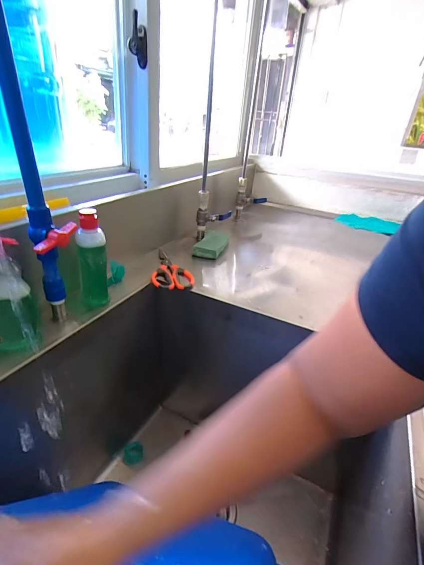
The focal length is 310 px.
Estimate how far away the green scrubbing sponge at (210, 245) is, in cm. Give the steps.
Edges: (193, 245), (227, 245)
Actual size ≈ 9.0 cm
Size in pixels = 227 − 193 = 34 px
Distance = focal length × actual size / size in pixels = 310 × 9.0 / 34 = 82.1 cm
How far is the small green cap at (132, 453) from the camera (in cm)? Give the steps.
Edges: (132, 441), (132, 465)
Actual size ≈ 5.5 cm
Size in pixels = 465 − 441 = 24 px
Distance = focal length × actual size / size in pixels = 310 × 5.5 / 24 = 71.0 cm
